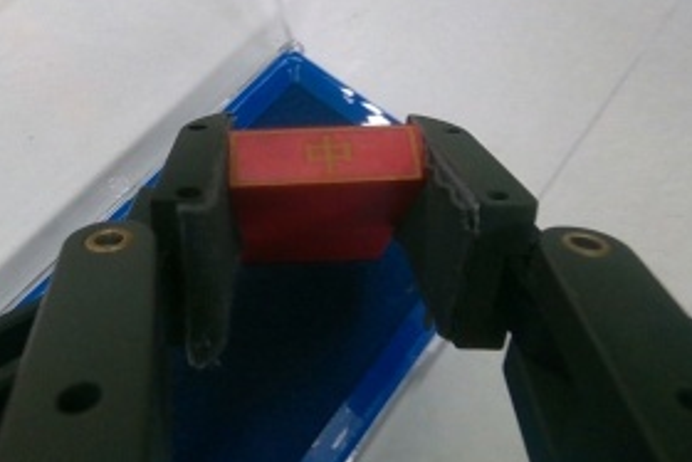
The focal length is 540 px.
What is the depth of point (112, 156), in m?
0.164
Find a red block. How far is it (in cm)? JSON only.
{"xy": [327, 181], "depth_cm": 8.2}
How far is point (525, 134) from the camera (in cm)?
17.4
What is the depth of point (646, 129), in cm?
17.7
